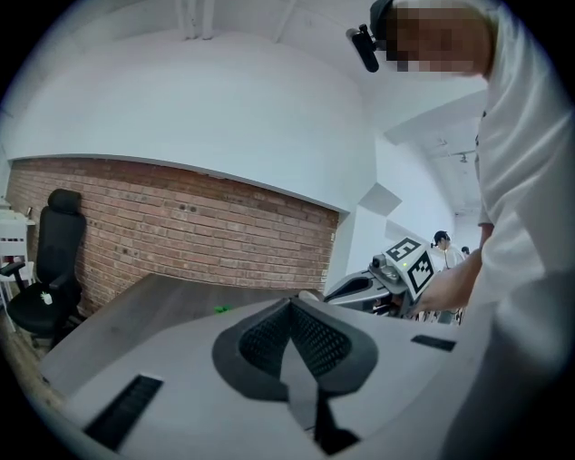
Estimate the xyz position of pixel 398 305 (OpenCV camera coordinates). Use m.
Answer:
(0.180, 0.122, 0.169)

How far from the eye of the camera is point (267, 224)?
0.91 meters

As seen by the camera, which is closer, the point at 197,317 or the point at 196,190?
the point at 197,317

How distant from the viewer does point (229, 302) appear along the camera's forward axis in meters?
0.63

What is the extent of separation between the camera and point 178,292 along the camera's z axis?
562 mm

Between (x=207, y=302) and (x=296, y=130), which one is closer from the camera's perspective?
(x=207, y=302)

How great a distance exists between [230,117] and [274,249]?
2.959 feet

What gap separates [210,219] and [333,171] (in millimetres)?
891

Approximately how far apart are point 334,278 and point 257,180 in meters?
0.90

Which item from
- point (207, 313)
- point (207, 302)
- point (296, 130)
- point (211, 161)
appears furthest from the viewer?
point (296, 130)

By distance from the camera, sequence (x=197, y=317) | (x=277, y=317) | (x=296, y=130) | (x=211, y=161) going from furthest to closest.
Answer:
(x=296, y=130), (x=211, y=161), (x=197, y=317), (x=277, y=317)

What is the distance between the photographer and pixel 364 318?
0.07m

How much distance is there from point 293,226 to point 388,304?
0.82 m

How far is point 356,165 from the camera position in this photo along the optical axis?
98.3cm

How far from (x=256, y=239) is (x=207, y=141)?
66.5 cm

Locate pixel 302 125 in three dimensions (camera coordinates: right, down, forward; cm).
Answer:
(10.5, -73.2, 82.2)

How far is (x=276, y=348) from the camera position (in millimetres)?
80

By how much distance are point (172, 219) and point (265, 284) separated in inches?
29.30

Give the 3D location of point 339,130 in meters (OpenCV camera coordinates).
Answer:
(0.429, -0.823, 0.942)

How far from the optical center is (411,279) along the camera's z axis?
0.512 feet

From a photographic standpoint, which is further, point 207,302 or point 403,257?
point 207,302

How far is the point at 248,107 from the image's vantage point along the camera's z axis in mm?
689

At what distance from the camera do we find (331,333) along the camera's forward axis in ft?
0.21
